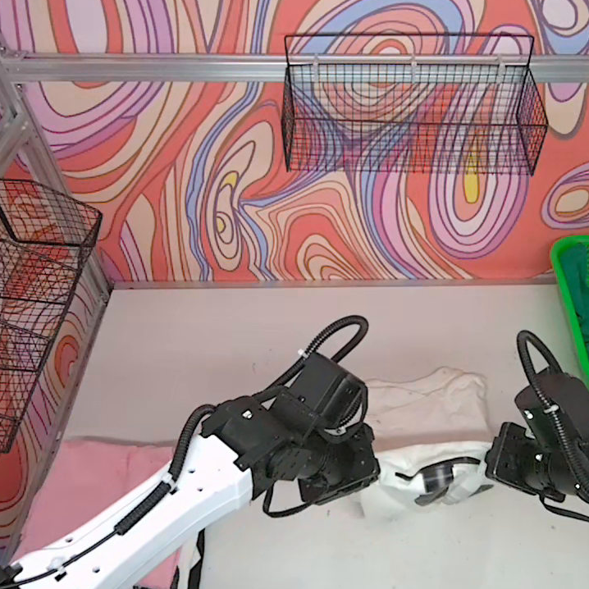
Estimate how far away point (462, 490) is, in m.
0.830
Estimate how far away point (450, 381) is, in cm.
106.0
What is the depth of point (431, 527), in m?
0.913
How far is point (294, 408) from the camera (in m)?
0.593
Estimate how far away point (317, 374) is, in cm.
59.6
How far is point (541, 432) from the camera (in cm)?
59.1
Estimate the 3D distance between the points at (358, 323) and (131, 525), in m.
0.300
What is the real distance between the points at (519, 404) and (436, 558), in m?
0.389
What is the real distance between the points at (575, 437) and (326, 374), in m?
0.246
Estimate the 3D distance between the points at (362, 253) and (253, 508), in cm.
56.3
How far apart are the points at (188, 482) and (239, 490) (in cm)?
4.5
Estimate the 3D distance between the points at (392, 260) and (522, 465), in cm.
67.6
